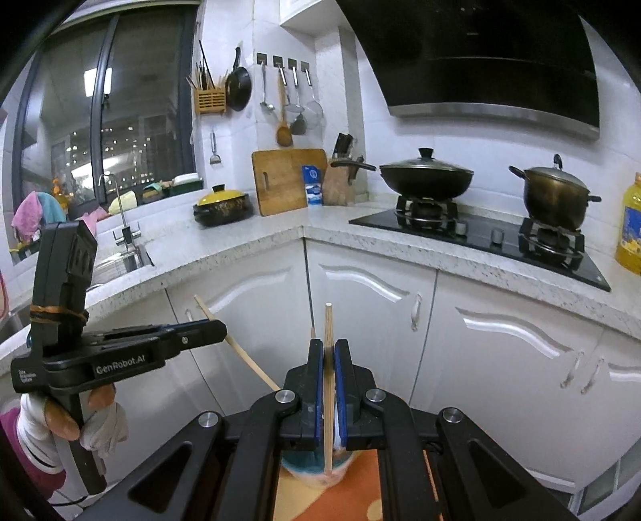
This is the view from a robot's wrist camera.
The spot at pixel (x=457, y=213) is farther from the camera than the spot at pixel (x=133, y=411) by 20.1 centimeters.
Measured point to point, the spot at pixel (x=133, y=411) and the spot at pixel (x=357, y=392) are 78.7 centimeters apart.
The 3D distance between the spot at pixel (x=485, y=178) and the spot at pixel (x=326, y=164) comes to 73.8 centimeters.
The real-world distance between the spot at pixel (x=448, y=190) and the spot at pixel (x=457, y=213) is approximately 10.1 centimeters.
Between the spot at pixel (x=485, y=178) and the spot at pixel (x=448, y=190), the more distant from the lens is the spot at pixel (x=485, y=178).
